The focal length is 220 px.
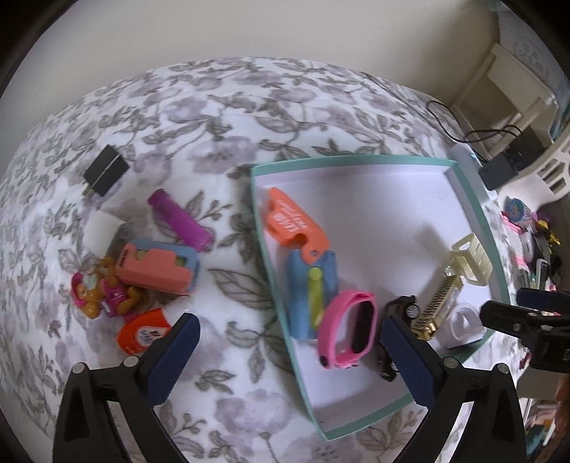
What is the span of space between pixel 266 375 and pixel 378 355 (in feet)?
0.311

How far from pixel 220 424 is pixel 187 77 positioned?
47.6 centimetres

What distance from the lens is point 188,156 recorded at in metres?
0.206

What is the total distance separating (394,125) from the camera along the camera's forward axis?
0.267 m

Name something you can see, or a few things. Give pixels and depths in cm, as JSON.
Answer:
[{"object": "pink watch", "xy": [347, 328], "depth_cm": 17.1}, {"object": "orange-capped bottle", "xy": [141, 331], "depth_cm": 13.0}, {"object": "gold patterned box", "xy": [436, 303], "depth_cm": 17.6}, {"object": "teal-rimmed white tray", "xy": [271, 278], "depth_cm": 14.8}, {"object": "pink-blue case", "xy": [157, 267], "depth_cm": 14.4}, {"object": "purple tube", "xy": [178, 219], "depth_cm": 17.4}]

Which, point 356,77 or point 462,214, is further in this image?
point 356,77

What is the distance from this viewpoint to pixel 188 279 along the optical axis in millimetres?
147

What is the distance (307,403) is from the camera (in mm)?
127

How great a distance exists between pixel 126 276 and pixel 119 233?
0.148ft

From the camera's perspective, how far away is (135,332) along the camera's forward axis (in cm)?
12.9

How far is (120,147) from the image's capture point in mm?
200

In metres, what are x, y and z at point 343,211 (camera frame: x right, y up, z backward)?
(0.052, 0.038, -0.204)

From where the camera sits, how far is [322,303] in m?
0.158

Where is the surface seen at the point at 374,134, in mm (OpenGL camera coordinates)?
(115, 156, -248)

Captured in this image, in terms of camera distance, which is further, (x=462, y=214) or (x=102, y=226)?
(x=462, y=214)

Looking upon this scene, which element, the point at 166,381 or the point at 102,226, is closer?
the point at 166,381

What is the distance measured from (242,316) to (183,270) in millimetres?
58

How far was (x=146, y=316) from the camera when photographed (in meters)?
0.136
